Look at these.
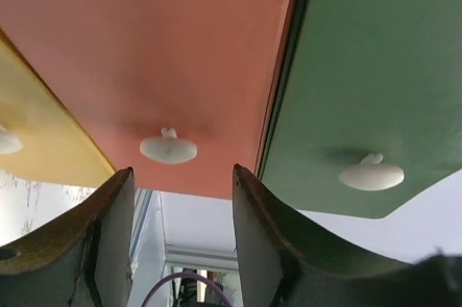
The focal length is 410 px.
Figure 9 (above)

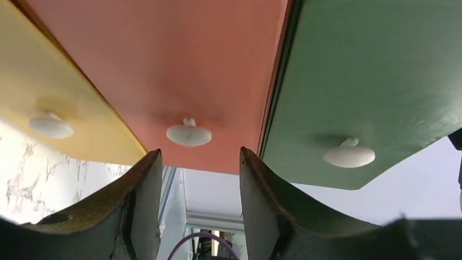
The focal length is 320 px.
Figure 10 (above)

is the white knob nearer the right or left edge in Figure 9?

Right

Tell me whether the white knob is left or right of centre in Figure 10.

Right

